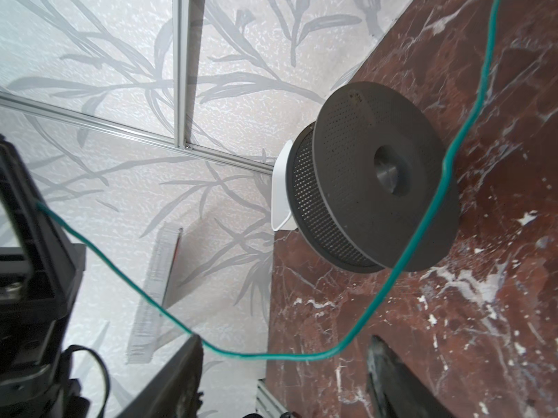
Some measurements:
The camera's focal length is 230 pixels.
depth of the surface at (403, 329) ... 31.9 centimetres.
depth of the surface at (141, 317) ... 67.5 centimetres.
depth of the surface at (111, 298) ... 70.6 centimetres.
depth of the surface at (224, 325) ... 79.7 centimetres.
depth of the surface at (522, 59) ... 24.7 centimetres.
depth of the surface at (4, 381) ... 10.6 centimetres.
